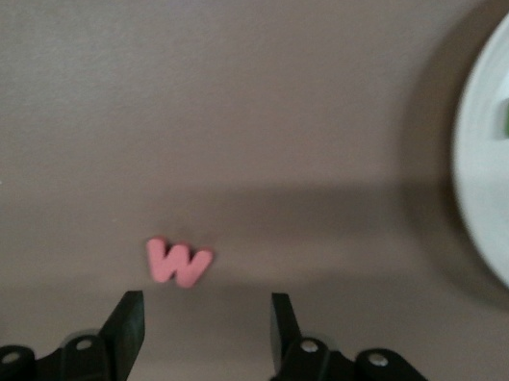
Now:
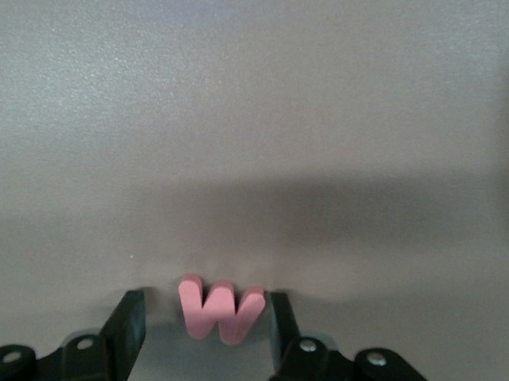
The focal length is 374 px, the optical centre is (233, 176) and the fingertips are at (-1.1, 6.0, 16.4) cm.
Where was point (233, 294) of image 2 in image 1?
[188, 251]
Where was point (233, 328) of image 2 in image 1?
[186, 275]
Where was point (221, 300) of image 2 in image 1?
[179, 254]
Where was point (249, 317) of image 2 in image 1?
[199, 267]
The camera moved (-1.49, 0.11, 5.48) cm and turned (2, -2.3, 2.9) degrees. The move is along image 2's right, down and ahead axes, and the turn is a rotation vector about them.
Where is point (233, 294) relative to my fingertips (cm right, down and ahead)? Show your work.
Match in image 1: (188, 251)
Lens distortion: small
With the camera's turn undone = (188, 251) rotated by (-2, 2.3, -2.9) degrees = (207, 266)
Parallax in y = 266 − 294 = -28 px
Pixels from centre = 266 − 176 = 90 px
Depth = (focal length × move down − pixels from centre × move ahead) ÷ parallax = (374 × 0.11 − 90 × 5.48) ÷ (-28) = (41.14 − 493.2) ÷ (-28) = -452.06 ÷ (-28) = 16.1 cm
Right of the camera = (x − centre x) × depth ÷ focal length = (233 − 233) × 16.1 ÷ 374 = 0.0 cm
Down from the camera = (y − centre y) × depth ÷ focal length = (294 − 176) × 16.1 ÷ 374 = 5.1 cm
Offset = (right, down, depth) − fingertips = (0.0, 5.1, 16.1) − (-1.1, 6.0, 16.4) = (1.1, -0.9, -0.3) cm
Would the fingertips close on that exact spot? yes
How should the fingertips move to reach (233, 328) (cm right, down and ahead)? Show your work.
Match in image 1: (186, 275)
Lens distortion: small
With the camera's turn undone = (186, 275) rotated by (-2, 2.3, -2.9) degrees = (206, 291)
Parallax in y = 291 − 328 = -37 px
Pixels from centre = 291 − 176 = 115 px
Depth = (focal length × move down − pixels from centre × move ahead) ÷ parallax = (374 × 0.11 − 115 × 5.48) ÷ (-37) = (41.14 − 630.2) ÷ (-37) = -589.06 ÷ (-37) = 15.9 cm
Right of the camera = (x − centre x) × depth ÷ focal length = (233 − 233) × 15.9 ÷ 374 = 0.0 cm
Down from the camera = (y − centre y) × depth ÷ focal length = (328 − 176) × 15.9 ÷ 374 = 6.5 cm
Offset = (right, down, depth) − fingertips = (0.0, 6.5, 15.9) − (-1.1, 6.0, 16.4) = (1.1, 0.5, -0.5) cm
Would the fingertips close on that exact spot? yes
